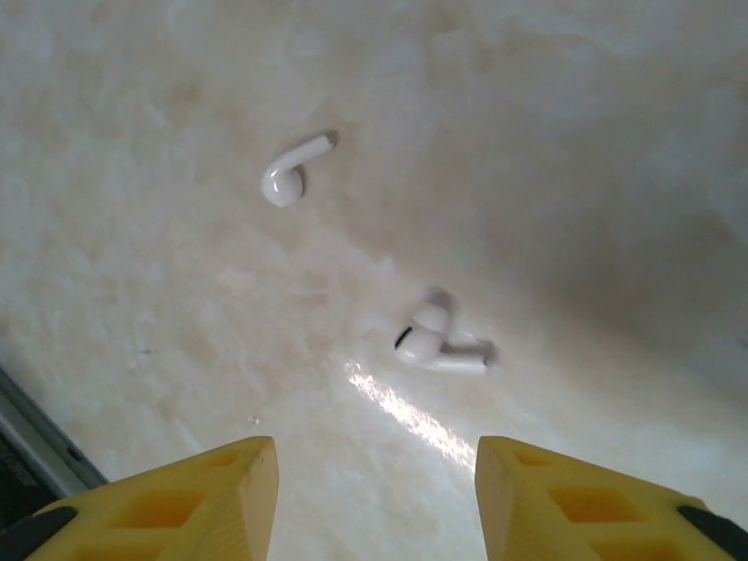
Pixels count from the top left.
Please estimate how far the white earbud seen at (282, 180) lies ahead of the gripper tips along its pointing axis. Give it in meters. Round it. 0.11 m
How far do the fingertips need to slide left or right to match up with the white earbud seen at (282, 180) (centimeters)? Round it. 4 cm to the left
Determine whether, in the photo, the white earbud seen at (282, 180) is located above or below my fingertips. above
